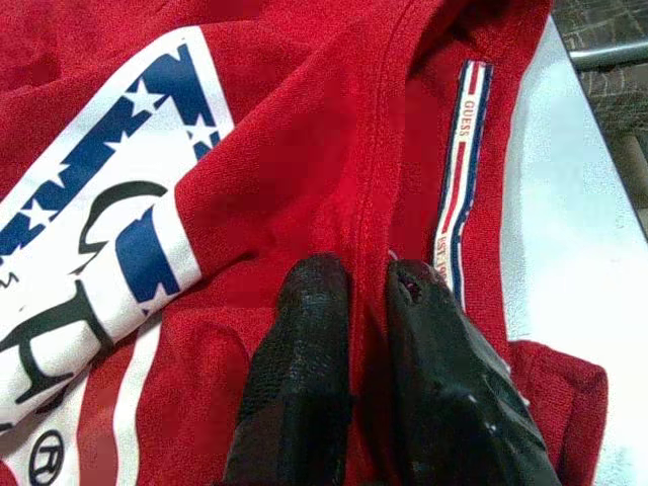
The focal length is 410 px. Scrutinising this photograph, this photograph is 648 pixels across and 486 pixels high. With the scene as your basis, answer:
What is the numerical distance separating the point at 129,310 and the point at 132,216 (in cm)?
3.2

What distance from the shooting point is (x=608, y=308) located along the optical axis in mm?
107

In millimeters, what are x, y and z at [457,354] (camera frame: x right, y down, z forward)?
(20, 17, 62)

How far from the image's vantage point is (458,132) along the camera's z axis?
126mm

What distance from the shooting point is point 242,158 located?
0.352 feet

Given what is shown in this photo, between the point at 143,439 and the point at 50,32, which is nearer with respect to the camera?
the point at 143,439

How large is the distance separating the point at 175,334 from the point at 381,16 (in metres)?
0.102

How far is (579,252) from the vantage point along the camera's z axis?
0.114m

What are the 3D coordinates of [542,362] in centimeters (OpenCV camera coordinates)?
(5.4, 3.0, 10.2)

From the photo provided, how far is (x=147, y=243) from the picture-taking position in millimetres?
107

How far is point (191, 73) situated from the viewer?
0.410ft

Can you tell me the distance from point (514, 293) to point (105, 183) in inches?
5.04

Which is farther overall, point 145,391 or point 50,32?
point 50,32

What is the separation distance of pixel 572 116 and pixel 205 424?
140 mm

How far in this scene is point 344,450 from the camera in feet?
0.199

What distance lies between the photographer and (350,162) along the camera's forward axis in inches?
4.49

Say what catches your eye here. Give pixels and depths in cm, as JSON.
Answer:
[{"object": "striped label", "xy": [461, 172], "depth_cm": 12.2}]
